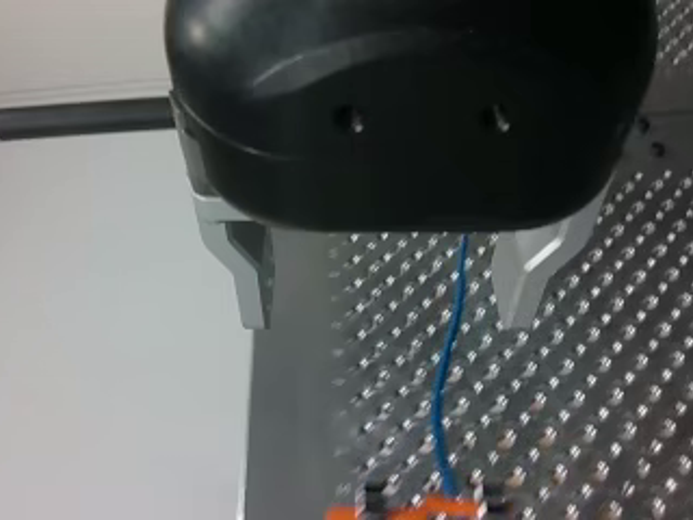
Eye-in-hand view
The surface at x=278, y=317 lies at a distance from the surface at x=486, y=369 of about 12.5 cm.
Looking through the camera, the surface at x=486, y=369 is about 36.1 cm away.
The estimated distance from the surface at x=310, y=358 to the surface at x=637, y=271 is 20.6 cm.
In the depth comparison of the surface at x=131, y=109 and the surface at x=388, y=356, the closer one is the surface at x=388, y=356.
The camera is separated from the surface at x=310, y=358 by 37.1 cm.
The surface at x=497, y=382 is at a depth of 35.4 cm.
